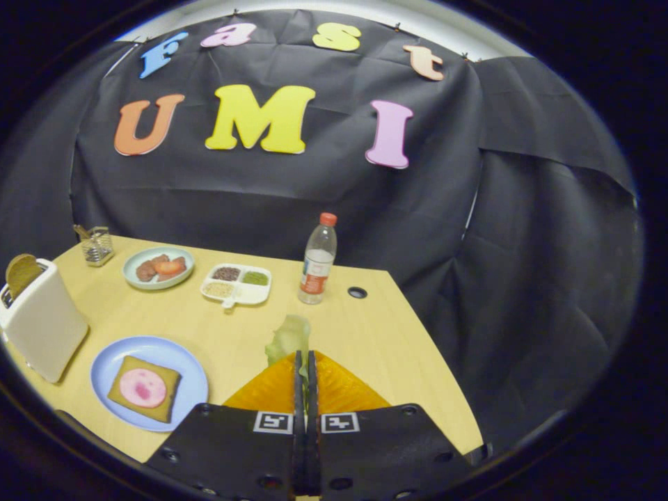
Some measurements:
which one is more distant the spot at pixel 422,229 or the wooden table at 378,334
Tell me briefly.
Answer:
The spot at pixel 422,229 is further away.
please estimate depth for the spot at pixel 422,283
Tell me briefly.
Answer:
94.0 cm.
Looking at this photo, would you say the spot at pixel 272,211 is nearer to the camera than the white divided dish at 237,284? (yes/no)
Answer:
no
